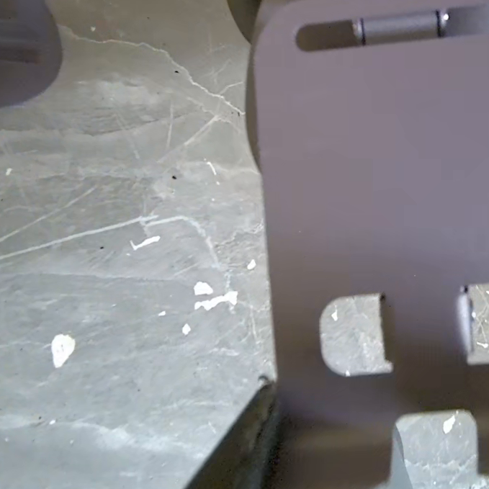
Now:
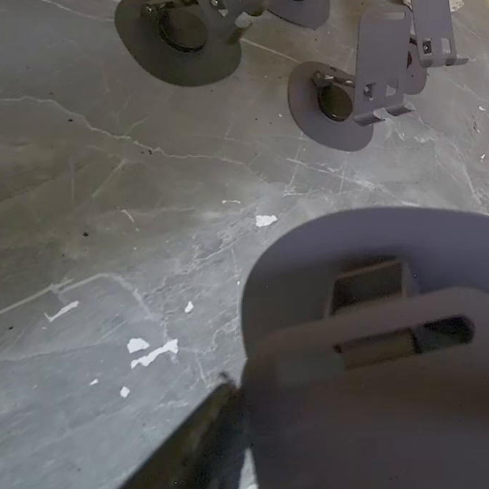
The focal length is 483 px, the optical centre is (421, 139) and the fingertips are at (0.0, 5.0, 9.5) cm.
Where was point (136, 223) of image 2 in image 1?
[217, 177]
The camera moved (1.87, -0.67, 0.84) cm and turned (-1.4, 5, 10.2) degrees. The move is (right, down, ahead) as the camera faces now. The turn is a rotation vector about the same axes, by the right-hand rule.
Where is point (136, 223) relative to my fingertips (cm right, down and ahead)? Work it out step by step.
Same point in image 1: (217, 177)
Lens distortion: small
Corrected for the turn = (217, 177) rotated by (1.4, -5, -10.2) degrees = (176, 207)
Parallax in x = 176 − 136 = 40 px
Pixels from centre = 176 − 421 = -245 px
Depth = (focal length × move right − pixels from centre × move ahead) ÷ parallax = (483 × 1.87 − (-245) × 0.84) ÷ 40 = (903.21 − (-205.8)) ÷ 40 = 1109.01 ÷ 40 = 27.7 cm
Right of the camera ≈ -16.3 cm
Down from the camera ≈ 4.5 cm
From the fingertips = (right, down, depth) − fingertips = (-16.3, 4.5, 27.7) − (0.0, 5.0, 9.5) = (-16.3, -0.5, 18.2) cm
Is that point where the fingertips would close? no
